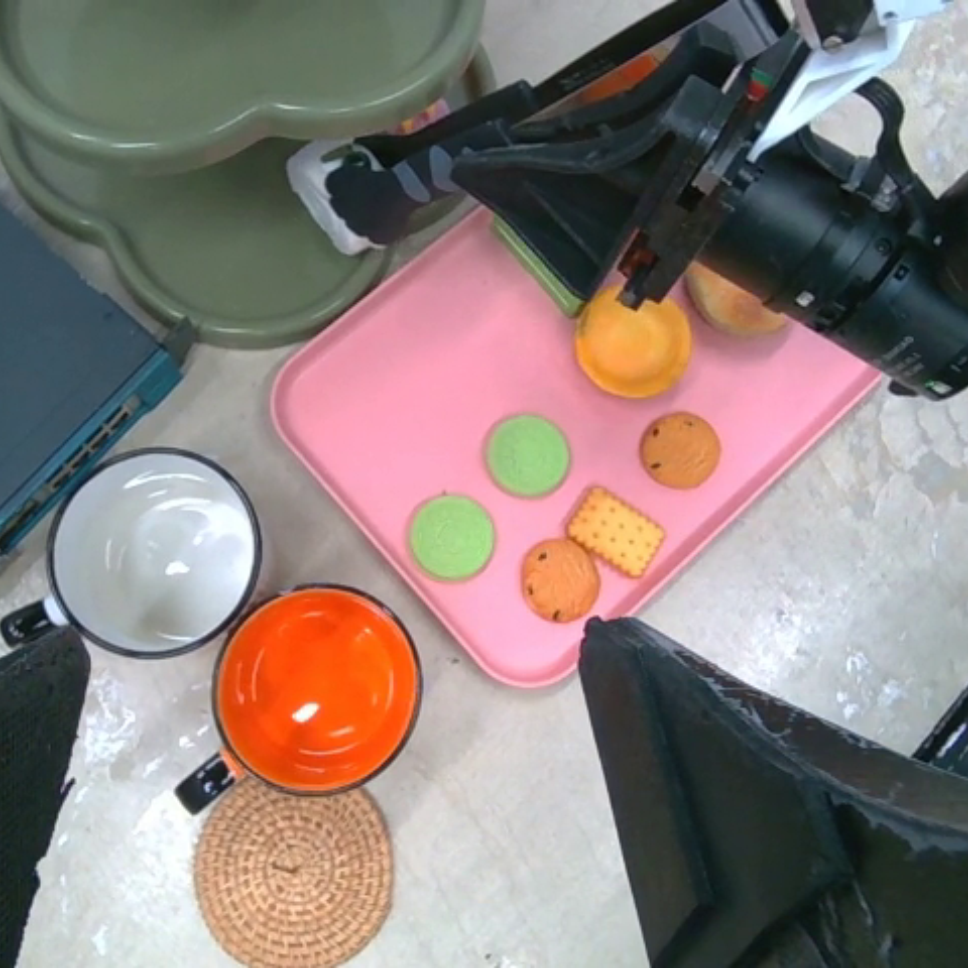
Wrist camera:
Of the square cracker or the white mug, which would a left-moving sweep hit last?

the white mug

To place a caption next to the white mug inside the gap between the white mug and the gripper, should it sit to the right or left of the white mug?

right

